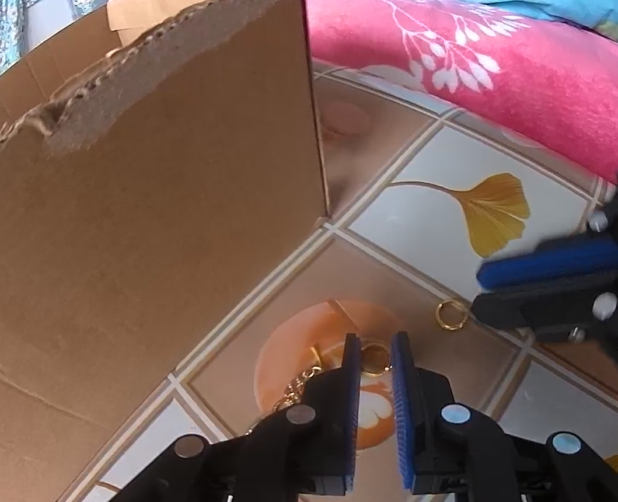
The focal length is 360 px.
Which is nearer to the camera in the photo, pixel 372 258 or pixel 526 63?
pixel 372 258

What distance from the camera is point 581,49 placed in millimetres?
200

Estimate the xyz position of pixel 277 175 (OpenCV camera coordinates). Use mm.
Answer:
(-12, -27, 128)

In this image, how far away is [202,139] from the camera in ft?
0.313

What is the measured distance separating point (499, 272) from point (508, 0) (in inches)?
14.46

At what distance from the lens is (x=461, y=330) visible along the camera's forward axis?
12.5cm

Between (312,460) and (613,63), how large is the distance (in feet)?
1.103

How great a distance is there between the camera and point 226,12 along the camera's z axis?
3.01 inches

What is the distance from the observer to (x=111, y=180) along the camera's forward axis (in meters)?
0.080

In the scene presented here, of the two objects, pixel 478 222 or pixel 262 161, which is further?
pixel 478 222

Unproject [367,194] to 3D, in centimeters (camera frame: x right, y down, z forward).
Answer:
(2.9, -2.8, 17.3)

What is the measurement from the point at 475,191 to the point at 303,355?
11.2cm

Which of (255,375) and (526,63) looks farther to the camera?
(526,63)

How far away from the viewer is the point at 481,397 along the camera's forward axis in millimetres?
108

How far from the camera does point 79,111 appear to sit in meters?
0.064

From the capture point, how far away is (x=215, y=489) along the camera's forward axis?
0.064 metres

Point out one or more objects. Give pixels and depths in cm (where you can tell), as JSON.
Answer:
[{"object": "small gold ring", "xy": [450, 317]}, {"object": "patterned floor mat", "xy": [429, 194], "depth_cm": 16.6}, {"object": "open cardboard box", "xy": [137, 194], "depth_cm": 8.8}, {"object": "pink floral blanket", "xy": [516, 66], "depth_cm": 21.4}, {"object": "round pendant", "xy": [374, 359], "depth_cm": 12.6}]

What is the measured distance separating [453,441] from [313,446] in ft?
0.103
